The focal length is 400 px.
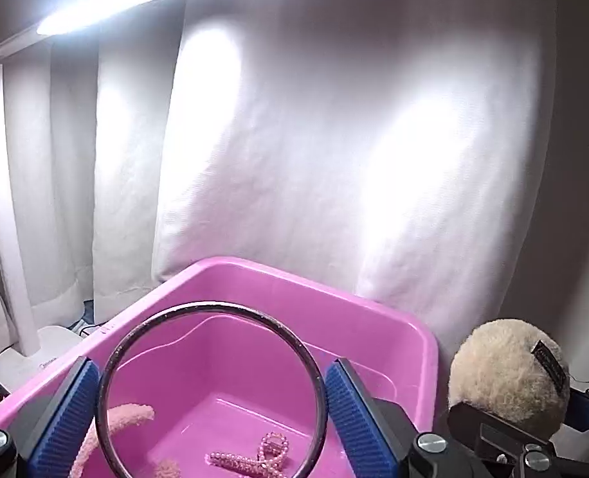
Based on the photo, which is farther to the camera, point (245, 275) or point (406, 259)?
point (245, 275)

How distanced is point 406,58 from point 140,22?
0.267 metres

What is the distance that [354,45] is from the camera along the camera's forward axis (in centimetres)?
33.9

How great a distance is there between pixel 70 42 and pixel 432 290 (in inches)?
19.03

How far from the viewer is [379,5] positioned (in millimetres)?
301

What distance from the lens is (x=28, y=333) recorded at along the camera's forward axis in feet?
1.367

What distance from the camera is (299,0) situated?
0.315 meters

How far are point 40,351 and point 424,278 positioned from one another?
1.578 feet

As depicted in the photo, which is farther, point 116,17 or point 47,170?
point 47,170

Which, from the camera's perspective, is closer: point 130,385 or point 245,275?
point 130,385

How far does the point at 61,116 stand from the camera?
1.410 feet

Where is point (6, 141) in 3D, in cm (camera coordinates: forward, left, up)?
(33.7, 30.6, 11.4)

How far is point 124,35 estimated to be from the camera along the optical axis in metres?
0.352

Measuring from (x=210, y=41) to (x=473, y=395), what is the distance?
315mm

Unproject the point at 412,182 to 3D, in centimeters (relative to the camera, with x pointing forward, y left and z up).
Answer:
(32.3, -10.1, 4.8)

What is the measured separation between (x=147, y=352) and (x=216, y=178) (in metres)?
0.171

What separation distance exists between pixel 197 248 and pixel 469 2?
1.103ft

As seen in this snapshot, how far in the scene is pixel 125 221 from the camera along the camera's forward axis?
467 mm

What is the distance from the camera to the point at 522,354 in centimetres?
14.5

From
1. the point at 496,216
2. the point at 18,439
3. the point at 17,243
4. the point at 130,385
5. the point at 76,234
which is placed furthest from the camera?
the point at 76,234

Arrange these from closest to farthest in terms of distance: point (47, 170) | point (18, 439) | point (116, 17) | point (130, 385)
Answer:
point (18, 439)
point (130, 385)
point (116, 17)
point (47, 170)

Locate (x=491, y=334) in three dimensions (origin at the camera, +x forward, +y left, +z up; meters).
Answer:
(0.164, -0.094, -0.042)

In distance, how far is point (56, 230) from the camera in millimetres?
451
